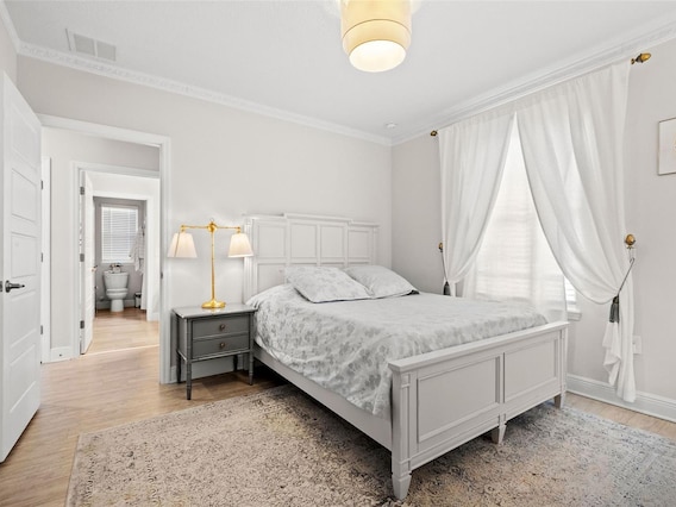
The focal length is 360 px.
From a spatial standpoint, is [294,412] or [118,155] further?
[118,155]

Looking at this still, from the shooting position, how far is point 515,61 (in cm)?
284

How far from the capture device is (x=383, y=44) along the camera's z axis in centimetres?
180

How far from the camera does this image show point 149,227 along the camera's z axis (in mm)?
6363

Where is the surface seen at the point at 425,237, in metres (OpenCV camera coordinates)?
(1.07, -0.20, 4.28)

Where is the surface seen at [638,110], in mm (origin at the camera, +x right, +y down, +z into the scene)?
(2182, -1040, 2479)

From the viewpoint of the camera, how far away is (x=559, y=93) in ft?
9.32

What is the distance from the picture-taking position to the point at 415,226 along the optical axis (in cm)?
441

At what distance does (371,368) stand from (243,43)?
8.19ft

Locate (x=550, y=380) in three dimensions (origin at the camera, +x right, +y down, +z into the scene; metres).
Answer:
(1.52, 0.91, 2.48)

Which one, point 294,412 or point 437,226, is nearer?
point 294,412

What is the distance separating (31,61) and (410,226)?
12.6 ft

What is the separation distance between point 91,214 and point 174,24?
334cm

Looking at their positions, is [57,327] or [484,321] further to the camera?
[57,327]

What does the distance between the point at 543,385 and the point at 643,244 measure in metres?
1.24

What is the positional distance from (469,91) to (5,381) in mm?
4044

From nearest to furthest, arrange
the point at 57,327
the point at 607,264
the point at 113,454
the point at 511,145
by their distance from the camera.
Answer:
the point at 113,454
the point at 607,264
the point at 511,145
the point at 57,327

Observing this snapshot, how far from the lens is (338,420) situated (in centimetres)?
248

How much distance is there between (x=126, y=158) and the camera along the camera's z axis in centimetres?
446

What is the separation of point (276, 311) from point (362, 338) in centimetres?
119

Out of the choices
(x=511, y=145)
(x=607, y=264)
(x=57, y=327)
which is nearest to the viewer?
(x=607, y=264)

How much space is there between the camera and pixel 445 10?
88.9 inches

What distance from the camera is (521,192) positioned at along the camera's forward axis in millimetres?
3249
